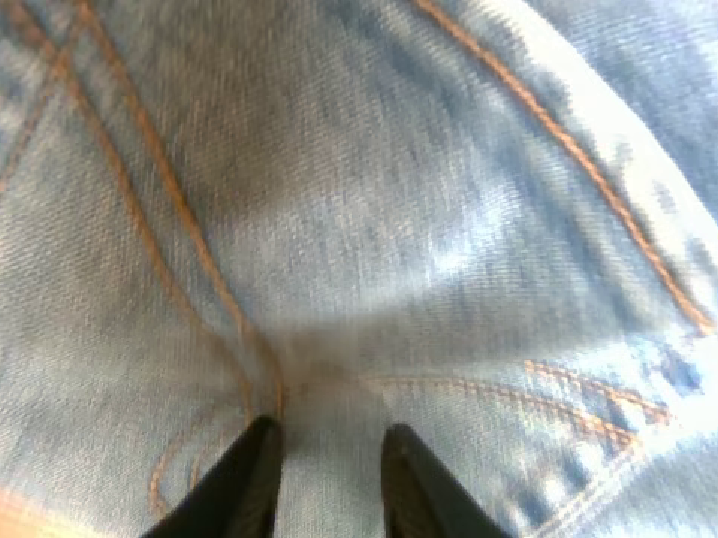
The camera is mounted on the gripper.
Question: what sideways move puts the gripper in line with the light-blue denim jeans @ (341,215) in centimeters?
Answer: About 0.2 cm to the right.

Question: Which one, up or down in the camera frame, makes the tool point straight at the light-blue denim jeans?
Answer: Looks like up.

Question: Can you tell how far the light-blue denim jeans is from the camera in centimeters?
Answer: 10.7 cm from the camera.

